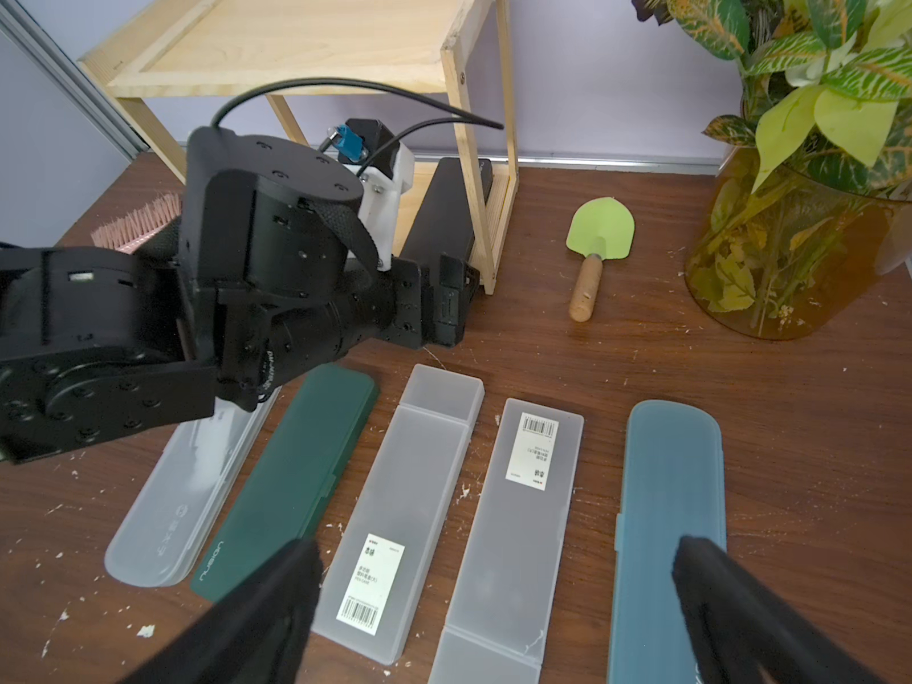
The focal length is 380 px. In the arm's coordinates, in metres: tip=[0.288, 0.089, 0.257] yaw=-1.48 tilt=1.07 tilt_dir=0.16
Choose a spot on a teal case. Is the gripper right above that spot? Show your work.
Teal case: at (672, 488)
Going straight down, the gripper lands at: (522, 605)
Offset right in the image ≈ 0.123 m
Offset up in the image ≈ 0.074 m
Image right, in the arm's axes = (cos(yaw), sin(yaw)) = (cos(-1.48), sin(-1.48)) = (0.091, -0.996)
Image up, in the arm's axes = (-sin(yaw), cos(yaw)) = (0.996, 0.091)
Move = offset right * image right + offset up * image up = 0.123 * (0.091, -0.996) + 0.074 * (0.996, 0.091) = (0.085, -0.116) m
New position = tip + move = (0.288, 0.089) + (0.085, -0.116) = (0.373, -0.027) m
Length of the move = sqrt(0.085^2 + (-0.116)^2) = 0.144 m
Lined up (within 0.02 m)? 0.144 >= 0.02, so no
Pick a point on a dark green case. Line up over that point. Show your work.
Dark green case: at (288, 490)
Going straight down, the gripper lands at: (522, 605)
Offset right in the image ≈ -0.205 m
Offset up in the image ≈ 0.080 m
Image right, in the arm's axes = (cos(yaw), sin(yaw)) = (cos(-1.48), sin(-1.48)) = (0.091, -0.996)
Image up, in the arm's axes = (-sin(yaw), cos(yaw)) = (0.996, 0.091)
Move = offset right * image right + offset up * image up = -0.205 * (0.091, -0.996) + 0.080 * (0.996, 0.091) = (0.061, 0.211) m
New position = tip + move = (0.288, 0.089) + (0.061, 0.211) = (0.349, 0.300) m
Length of the move = sqrt(0.061^2 + 0.211^2) = 0.220 m
Lined up before the move (within 0.02 m)? 0.220 >= 0.02, so no
